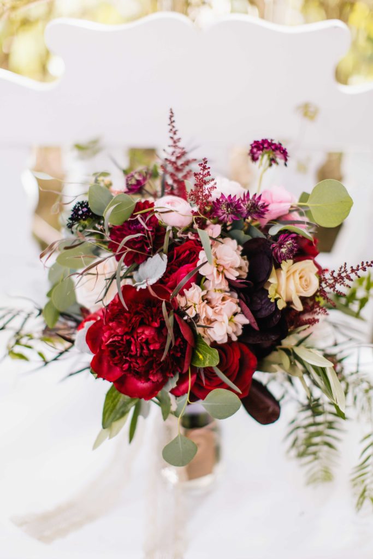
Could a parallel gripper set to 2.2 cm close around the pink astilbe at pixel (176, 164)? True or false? False
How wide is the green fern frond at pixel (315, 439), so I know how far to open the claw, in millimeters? About 63 mm
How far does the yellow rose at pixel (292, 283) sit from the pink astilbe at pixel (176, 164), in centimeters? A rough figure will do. About 18 cm
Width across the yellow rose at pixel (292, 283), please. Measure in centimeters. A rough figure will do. About 5 cm
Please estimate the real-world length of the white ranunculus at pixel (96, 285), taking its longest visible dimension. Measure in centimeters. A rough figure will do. About 6 cm
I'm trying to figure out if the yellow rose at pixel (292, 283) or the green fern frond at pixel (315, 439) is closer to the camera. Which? The yellow rose
